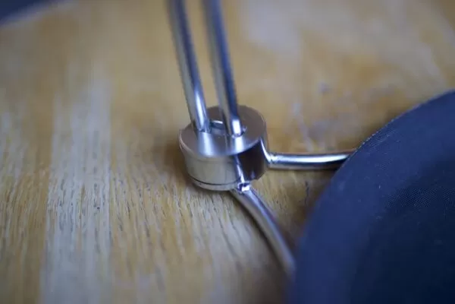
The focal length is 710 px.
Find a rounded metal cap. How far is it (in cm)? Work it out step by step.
Pixel: (225, 151)
Opposite edges: (186, 165), (266, 137)
Size in the image = sqrt((266 - 186)^2 + (165 - 137)^2) = 85 px
True size ≈ 2.7 cm
Depth = focal length * true size / size in the image = 710 * 2.7 / 85 = 22.6 cm
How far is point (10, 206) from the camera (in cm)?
23.8
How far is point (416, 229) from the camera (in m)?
0.21
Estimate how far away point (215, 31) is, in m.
0.20
